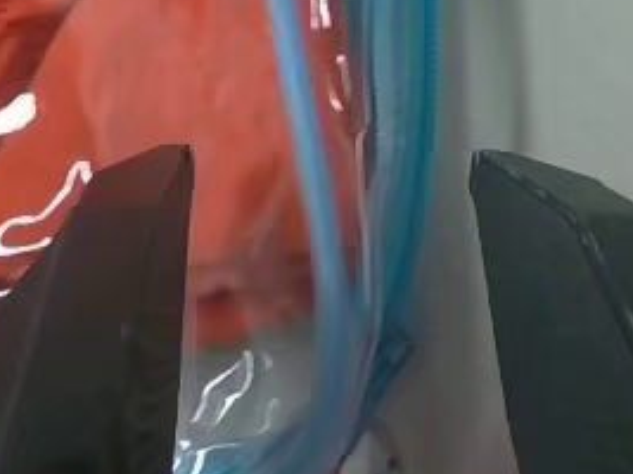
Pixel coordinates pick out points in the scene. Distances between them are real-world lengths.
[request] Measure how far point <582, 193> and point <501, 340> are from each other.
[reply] 0.021 meters
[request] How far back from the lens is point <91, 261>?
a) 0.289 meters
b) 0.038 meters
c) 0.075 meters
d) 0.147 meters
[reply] c) 0.075 meters
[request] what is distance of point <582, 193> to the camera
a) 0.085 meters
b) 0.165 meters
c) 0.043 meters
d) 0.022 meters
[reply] a) 0.085 meters
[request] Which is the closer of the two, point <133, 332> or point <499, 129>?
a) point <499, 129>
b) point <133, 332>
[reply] b) point <133, 332>
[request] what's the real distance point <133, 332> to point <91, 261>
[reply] 0.008 meters
